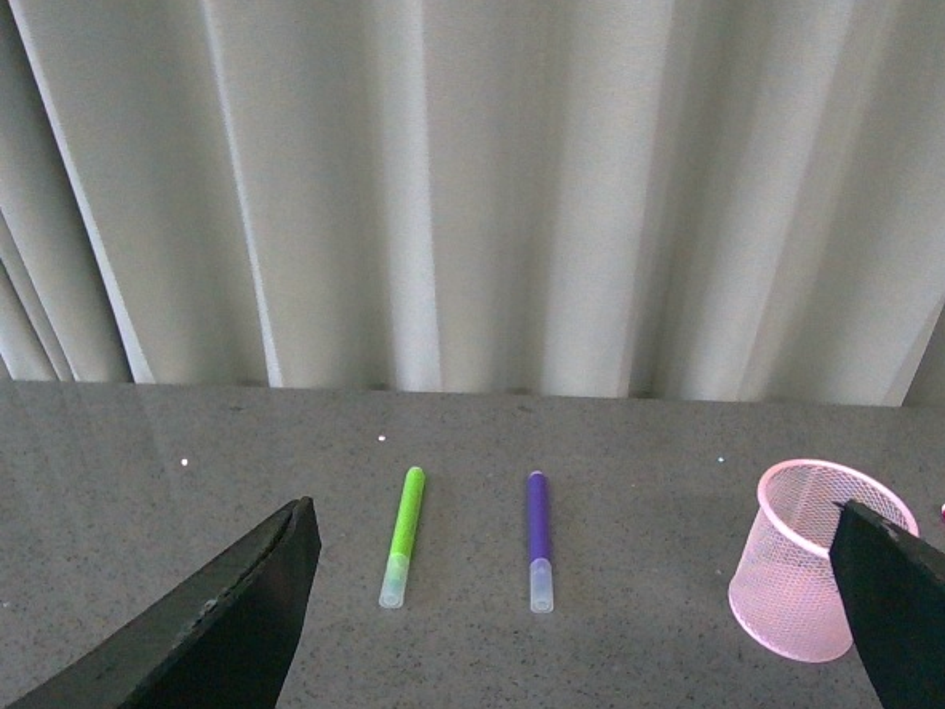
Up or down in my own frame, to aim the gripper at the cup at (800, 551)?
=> Down
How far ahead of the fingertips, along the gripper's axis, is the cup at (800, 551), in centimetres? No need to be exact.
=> 19 centimetres
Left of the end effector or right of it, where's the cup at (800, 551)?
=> Right
